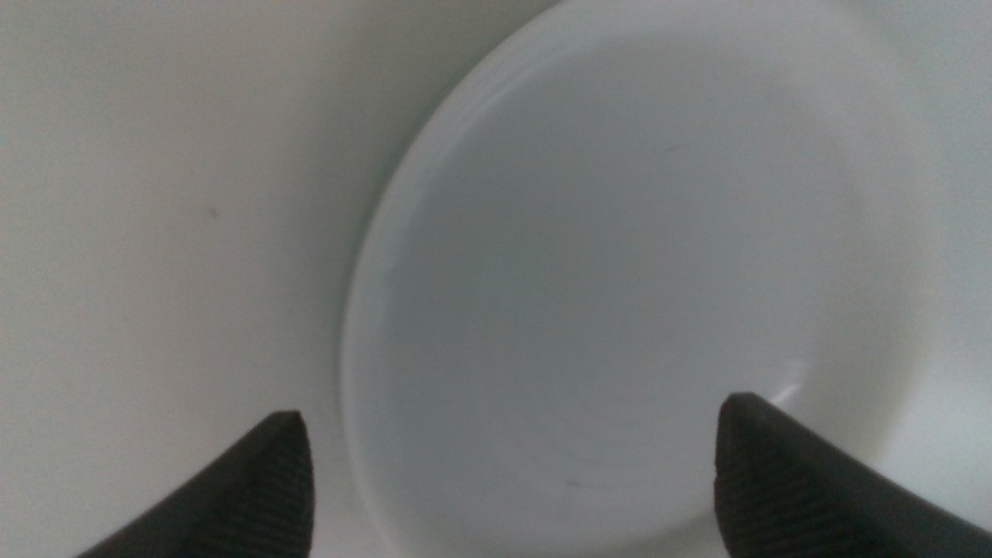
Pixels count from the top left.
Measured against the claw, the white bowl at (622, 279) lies right.
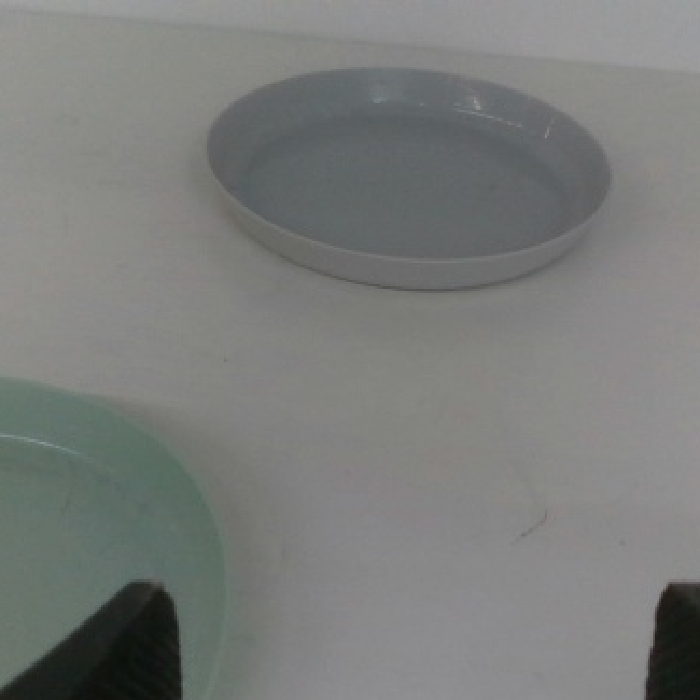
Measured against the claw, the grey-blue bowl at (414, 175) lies right.
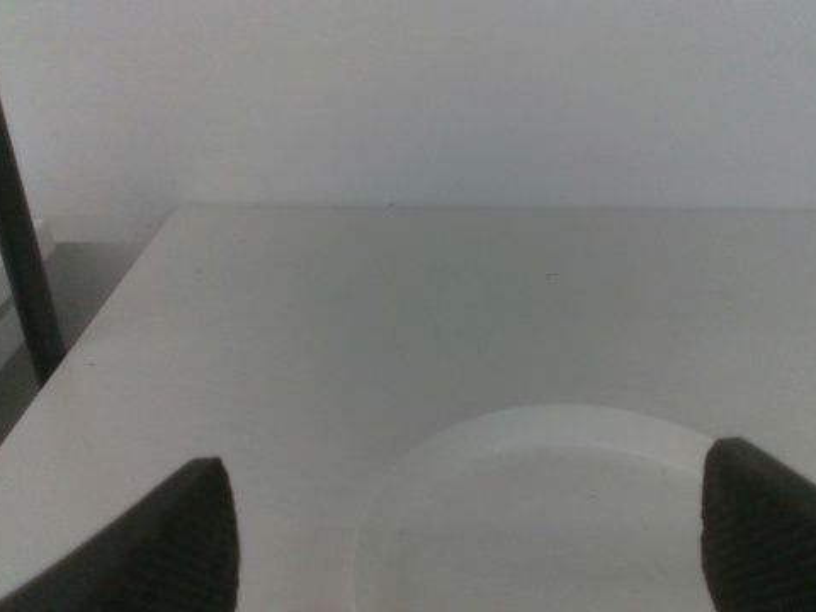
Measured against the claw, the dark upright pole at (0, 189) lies left.
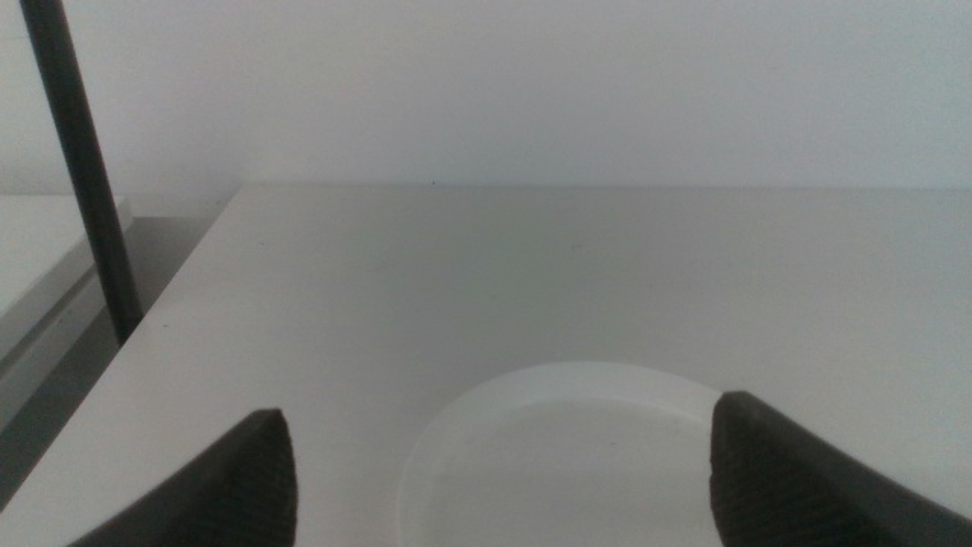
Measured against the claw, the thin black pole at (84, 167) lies left.
